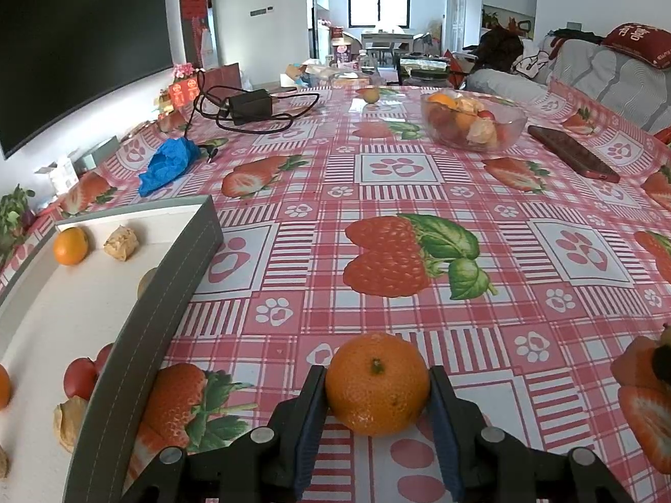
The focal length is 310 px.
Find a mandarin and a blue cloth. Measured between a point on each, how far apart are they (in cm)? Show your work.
Mandarin: at (377, 383), depth ≈ 9.7 cm
Blue cloth: at (175, 155), depth ≈ 28.7 cm
Gap across the image ≈ 30.7 cm
Depth gap = 28.7 − 9.7 = 19.0 cm
Distance = √(gap across the image² + depth gap²) = √(30.7² + 19.0²) = 36.1 cm
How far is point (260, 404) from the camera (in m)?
0.12
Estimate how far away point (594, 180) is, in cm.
28.9
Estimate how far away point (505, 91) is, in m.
1.59
